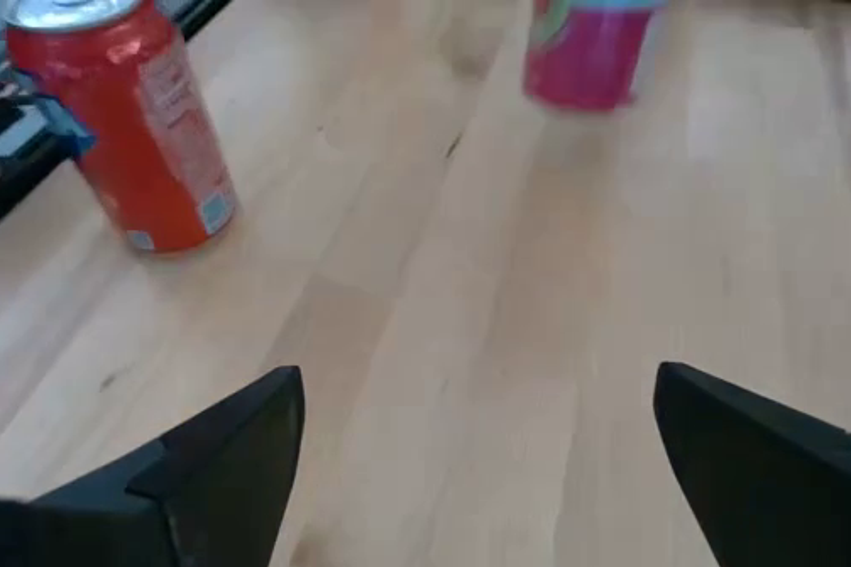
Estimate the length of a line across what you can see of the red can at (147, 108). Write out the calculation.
Actual span ≈ 6.0 cm
Edge pixels: (60, 138), (199, 91)
Span in pixels = √((199 - 60)² + (138 - 91)²) = 147 px
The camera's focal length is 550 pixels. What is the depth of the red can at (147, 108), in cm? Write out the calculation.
Depth = focal length × actual span / span in pixels = 550 × 6.0 / 147 = 22.4 cm
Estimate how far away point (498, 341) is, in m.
0.259
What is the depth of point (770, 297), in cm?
27.6
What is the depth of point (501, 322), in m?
0.265
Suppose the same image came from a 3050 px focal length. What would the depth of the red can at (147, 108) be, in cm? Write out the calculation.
Depth = focal length × actual span / span in pixels = 3050 × 6.0 / 147 = 124.5 cm
